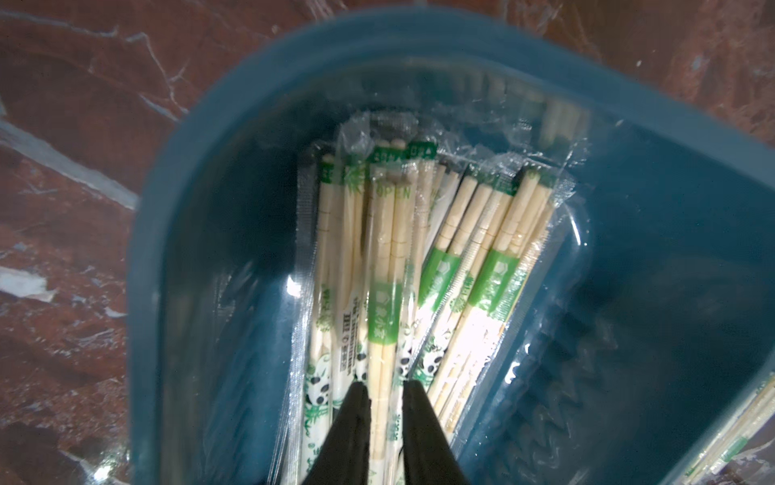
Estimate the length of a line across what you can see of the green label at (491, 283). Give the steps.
True size ≈ 2.7 cm
Edges: (480, 308), (505, 254)
Size in the image = √((505 - 480)² + (308 - 254)²) = 60 px
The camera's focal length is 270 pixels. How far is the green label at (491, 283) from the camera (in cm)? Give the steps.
Distance = focal length × true size / size in the image = 270 × 2.7 / 60 = 12.2 cm
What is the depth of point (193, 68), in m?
0.088
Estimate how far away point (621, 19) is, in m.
0.102
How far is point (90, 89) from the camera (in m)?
0.086
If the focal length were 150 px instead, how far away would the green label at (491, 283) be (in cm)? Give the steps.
Distance = focal length × true size / size in the image = 150 × 2.7 / 60 = 6.8 cm
